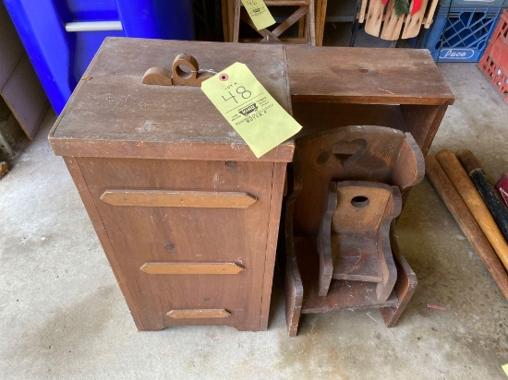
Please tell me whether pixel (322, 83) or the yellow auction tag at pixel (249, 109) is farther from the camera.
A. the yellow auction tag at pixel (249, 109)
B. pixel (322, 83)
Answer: B
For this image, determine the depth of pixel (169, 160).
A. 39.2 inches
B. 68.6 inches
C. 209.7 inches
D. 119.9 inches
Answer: A
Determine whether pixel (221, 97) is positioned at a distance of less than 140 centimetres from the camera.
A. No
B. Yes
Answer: B
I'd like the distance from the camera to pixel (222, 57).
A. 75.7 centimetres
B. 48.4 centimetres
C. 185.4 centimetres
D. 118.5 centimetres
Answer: D
